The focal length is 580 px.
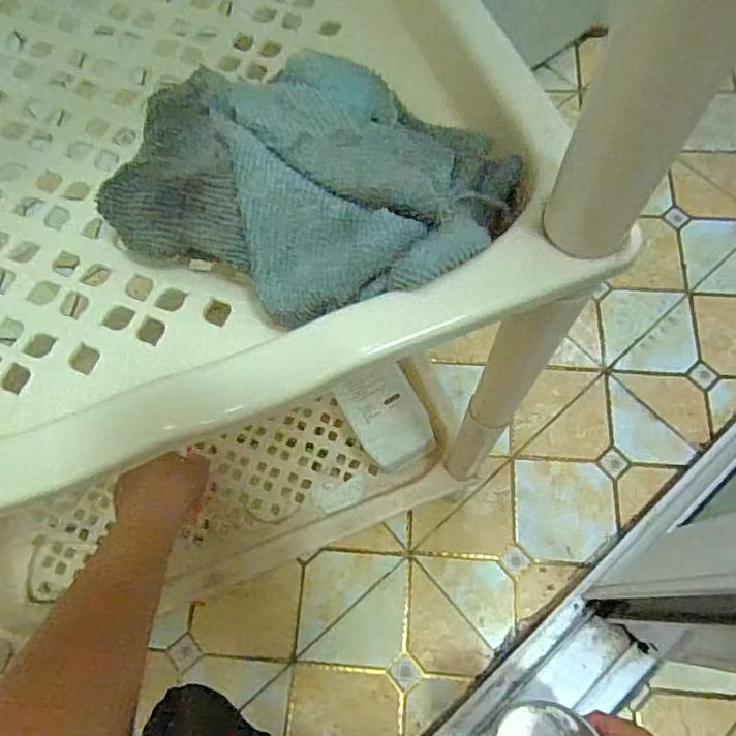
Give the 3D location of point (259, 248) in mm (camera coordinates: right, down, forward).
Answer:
(-35, -38, 184)

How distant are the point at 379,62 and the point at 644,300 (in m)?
0.539

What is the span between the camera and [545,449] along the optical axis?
623 mm

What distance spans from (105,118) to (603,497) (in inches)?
21.91

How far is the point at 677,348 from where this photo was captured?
26.14 inches

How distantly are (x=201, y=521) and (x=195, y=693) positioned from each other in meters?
0.192

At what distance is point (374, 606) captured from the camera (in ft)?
1.899

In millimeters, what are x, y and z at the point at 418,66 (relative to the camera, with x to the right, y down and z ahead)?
(22, -131, 250)

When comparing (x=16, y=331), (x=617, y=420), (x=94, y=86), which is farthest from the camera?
(x=617, y=420)

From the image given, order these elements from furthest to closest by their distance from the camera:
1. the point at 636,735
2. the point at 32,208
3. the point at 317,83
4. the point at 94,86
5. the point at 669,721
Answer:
the point at 669,721, the point at 636,735, the point at 94,86, the point at 32,208, the point at 317,83

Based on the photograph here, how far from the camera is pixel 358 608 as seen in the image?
0.579m

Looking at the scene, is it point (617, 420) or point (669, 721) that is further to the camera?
point (617, 420)

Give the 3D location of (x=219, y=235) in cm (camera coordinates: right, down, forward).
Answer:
(-4.9, -4.4, 18.9)

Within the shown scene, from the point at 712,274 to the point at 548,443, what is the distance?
30.4 centimetres

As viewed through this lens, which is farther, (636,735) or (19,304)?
(636,735)

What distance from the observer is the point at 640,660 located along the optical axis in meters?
0.527

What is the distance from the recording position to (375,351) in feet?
0.579

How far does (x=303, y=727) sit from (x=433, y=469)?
271 mm

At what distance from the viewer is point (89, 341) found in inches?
8.24

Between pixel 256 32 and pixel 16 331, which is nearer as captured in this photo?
pixel 16 331

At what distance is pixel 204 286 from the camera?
21.5 centimetres

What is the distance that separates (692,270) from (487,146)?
2.009 feet

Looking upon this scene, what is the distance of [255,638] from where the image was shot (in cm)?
57.5
